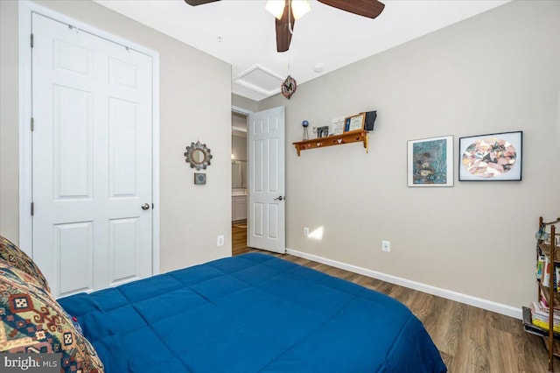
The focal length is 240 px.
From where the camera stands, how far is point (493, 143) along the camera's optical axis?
215 centimetres

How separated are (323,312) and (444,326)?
1.60 m

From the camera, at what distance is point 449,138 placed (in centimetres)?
240

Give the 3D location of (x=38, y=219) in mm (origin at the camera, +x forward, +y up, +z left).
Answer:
(1913, -265, 1951)

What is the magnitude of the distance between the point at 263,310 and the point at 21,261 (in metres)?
0.98

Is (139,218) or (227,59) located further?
(227,59)

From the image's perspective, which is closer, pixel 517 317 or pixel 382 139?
pixel 517 317

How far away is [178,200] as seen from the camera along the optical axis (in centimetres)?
273

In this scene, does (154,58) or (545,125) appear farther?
(154,58)

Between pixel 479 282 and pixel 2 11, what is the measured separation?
180 inches

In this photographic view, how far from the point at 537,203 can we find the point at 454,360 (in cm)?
148

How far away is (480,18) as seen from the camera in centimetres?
225

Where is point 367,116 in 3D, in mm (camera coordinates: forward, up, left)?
(2912, 854, -1080)

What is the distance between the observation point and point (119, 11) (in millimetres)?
2283

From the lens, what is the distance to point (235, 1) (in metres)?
2.13

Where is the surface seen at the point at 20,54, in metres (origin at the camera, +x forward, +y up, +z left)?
(1.84, 1.02, 2.01)

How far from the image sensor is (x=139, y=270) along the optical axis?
2443 millimetres

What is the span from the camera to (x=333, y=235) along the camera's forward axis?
338 cm

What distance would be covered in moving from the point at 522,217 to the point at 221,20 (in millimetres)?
3335

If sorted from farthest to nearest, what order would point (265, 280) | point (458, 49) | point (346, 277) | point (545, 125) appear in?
point (346, 277), point (458, 49), point (545, 125), point (265, 280)

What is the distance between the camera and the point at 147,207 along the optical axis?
2473 mm

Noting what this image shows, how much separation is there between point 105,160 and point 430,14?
11.1 feet

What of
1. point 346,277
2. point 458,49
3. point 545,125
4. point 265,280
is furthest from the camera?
point 346,277
